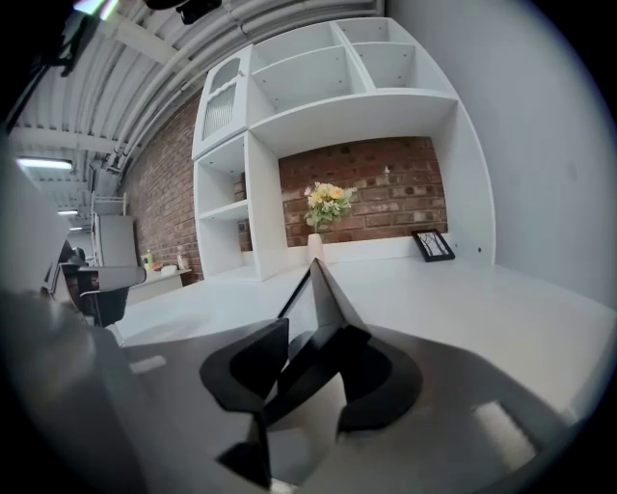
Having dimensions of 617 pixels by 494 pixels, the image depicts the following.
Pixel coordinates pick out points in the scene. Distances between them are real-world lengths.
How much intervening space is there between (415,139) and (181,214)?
1.60 m

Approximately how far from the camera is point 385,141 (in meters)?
0.54

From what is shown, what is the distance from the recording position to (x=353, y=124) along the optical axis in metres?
0.41

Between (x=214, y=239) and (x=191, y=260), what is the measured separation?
0.67 meters

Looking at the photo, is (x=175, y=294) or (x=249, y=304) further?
(x=175, y=294)

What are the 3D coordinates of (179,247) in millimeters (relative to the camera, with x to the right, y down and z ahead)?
(-955, 7, 873)

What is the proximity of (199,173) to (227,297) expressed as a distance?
508mm

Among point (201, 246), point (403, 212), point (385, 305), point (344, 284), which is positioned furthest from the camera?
point (403, 212)

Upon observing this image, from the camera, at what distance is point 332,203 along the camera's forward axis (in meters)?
0.42

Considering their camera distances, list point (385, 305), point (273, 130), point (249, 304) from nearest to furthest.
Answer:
1. point (385, 305)
2. point (249, 304)
3. point (273, 130)

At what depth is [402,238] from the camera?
500mm

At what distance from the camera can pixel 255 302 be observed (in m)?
0.29

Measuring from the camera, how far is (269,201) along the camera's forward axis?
1.661 feet

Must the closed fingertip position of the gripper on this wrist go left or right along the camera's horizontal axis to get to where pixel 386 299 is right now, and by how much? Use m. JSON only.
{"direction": "right", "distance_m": 0.147}

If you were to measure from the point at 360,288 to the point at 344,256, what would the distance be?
10.76 inches

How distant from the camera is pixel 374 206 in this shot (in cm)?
59.6

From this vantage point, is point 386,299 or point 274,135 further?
point 274,135

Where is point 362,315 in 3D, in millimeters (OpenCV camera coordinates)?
(83, 105, 201)

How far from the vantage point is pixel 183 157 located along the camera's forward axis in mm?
882

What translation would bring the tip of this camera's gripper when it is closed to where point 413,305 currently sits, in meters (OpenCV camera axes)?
(0.178, 0.043, 0.091)

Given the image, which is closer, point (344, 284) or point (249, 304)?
point (249, 304)

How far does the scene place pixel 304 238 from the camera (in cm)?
69.7

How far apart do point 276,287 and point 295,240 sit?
1.202 feet

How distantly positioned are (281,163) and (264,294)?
645 mm

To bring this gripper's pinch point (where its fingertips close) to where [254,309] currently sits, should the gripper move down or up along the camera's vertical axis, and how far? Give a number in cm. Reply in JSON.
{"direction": "down", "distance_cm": 6.7}

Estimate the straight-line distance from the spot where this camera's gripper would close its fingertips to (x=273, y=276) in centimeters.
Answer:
38.8

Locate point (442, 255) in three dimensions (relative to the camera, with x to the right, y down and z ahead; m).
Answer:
(0.438, 0.028, 0.377)
